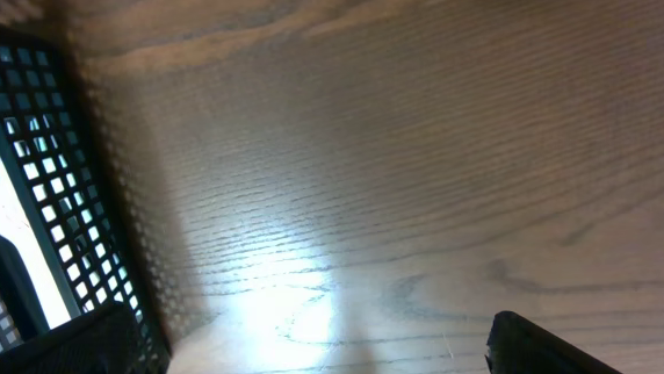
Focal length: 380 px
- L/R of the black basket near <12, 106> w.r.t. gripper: left
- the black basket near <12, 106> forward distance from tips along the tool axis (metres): 0.119
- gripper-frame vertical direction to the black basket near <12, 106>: up
